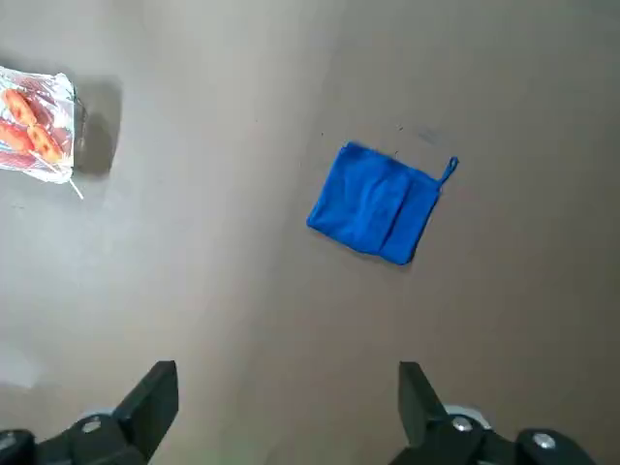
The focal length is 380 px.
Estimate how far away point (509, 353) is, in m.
0.620
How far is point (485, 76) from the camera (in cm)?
56.4
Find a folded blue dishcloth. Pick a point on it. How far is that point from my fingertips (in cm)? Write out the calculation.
Where the fingertips would meet: at (290, 365), depth ≈ 15.6 cm
Folded blue dishcloth: at (375, 204), depth ≈ 58.2 cm
Ahead = object depth - fingertip depth = 58.2 - 15.6 = 42.6 cm
Right of the fingertips ≈ 10.8 cm
Down from the fingertips ≈ -10.0 cm
Total distance = sqrt(ahead^2 + right^2 + down^2) = sqrt(42.6^2 + 10.8^2 + (-10.0)^2) = 45.1 cm
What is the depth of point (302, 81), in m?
0.571
